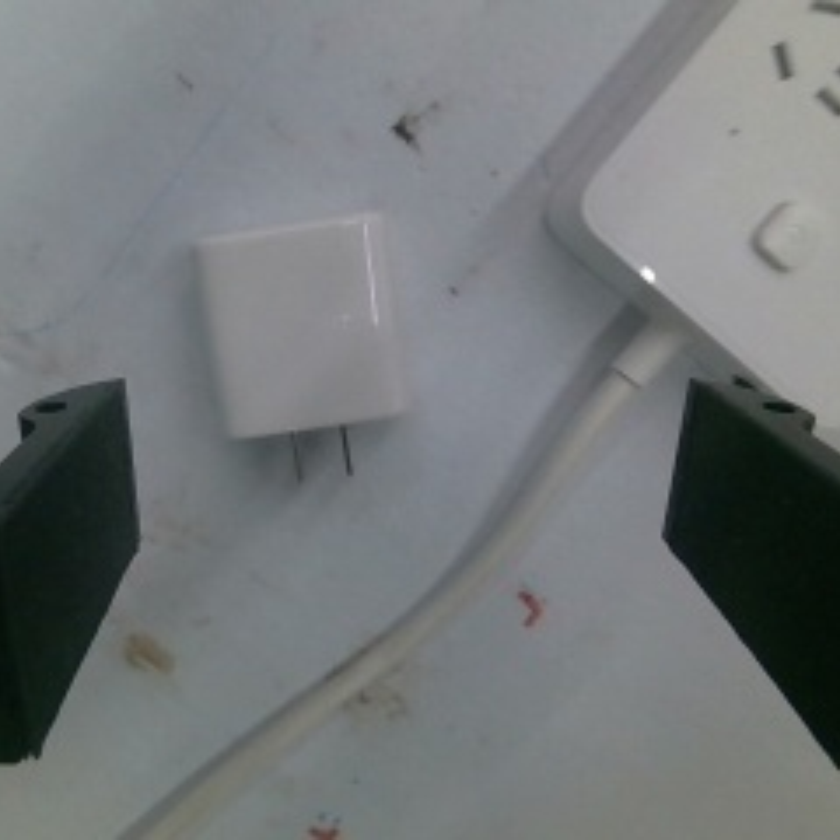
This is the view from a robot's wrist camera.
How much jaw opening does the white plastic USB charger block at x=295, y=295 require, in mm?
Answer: Somewhere near 43 mm.
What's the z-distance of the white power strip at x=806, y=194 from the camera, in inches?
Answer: About 6.6 in from the camera.
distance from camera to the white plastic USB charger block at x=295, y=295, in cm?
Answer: It's roughly 18.0 cm from the lens.
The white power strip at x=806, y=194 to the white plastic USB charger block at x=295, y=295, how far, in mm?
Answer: I get 116 mm.
